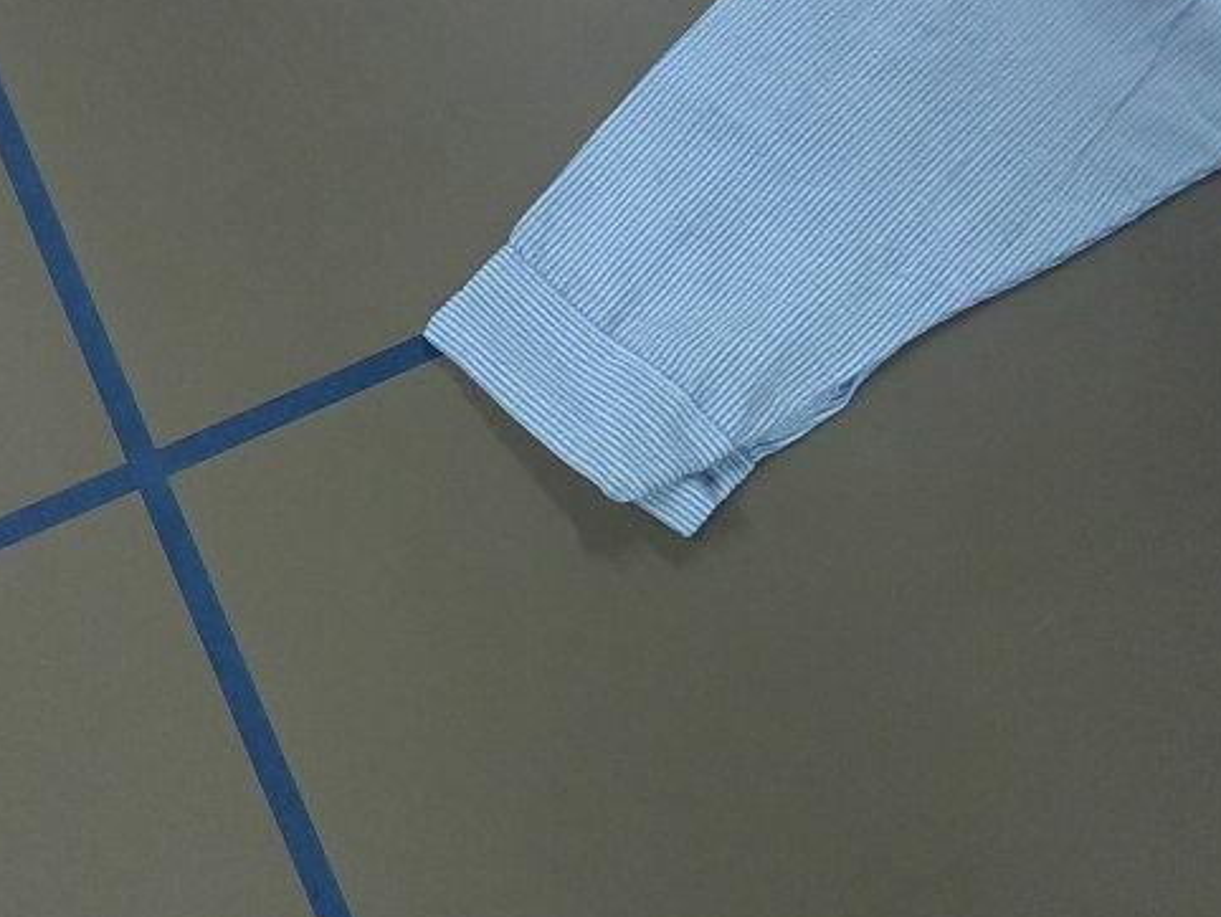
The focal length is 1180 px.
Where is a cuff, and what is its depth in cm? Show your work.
Position in the image: (609, 414)
Opposite edges: (464, 289), (716, 505)
Span in pixels = √((716 - 464)² + (505 - 289)²) = 332 px
Real span ≈ 11.2 cm
Depth = focal length × real span / span in pixels = 1180 × 11.2 / 332 = 39.8 cm
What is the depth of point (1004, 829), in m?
0.380
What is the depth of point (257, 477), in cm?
39.4
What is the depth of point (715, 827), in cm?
37.8
